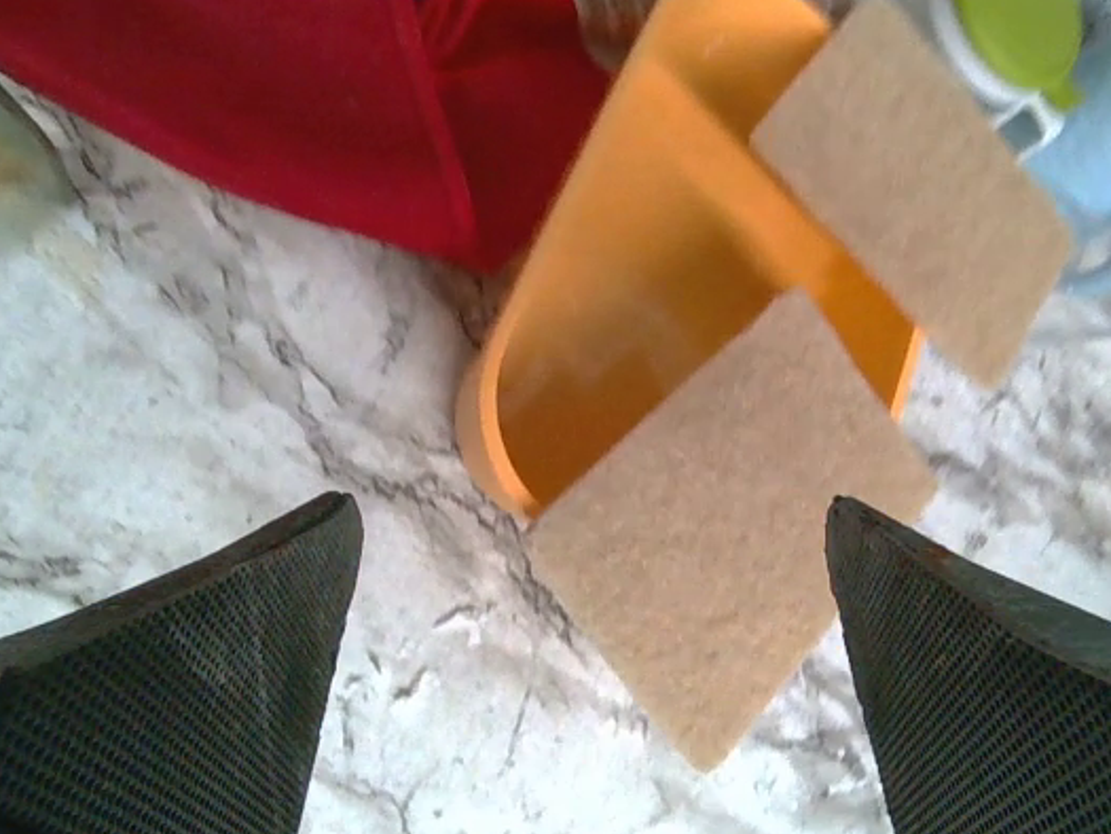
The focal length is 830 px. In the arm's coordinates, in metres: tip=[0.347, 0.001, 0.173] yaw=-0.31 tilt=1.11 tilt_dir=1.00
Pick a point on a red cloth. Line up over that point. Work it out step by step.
Red cloth: at (371, 68)
Going straight down, the gripper lands at: (366, 530)
Gap right in the picture ≈ -0.016 m
Gap up in the picture ≈ 0.146 m
Picture right, in the arm's axes = (cos(yaw), sin(yaw)) = (cos(-0.31), sin(-0.31)) = (0.952, -0.305)
Picture up, in the arm's axes = (-sin(yaw), cos(yaw)) = (0.305, 0.952)
Move = gap right × picture right + gap up × picture up = -0.016 × (0.952, -0.305) + 0.146 × (0.305, 0.952) = (0.029, 0.144) m
Goal = tip + move = (0.347, 0.001) + (0.029, 0.144) = (0.376, 0.145) m
Length of the move = √(0.029² + 0.144²) = 0.147 m
Already lined up (within 0.02 m)? 0.147 ≥ 0.02, so no
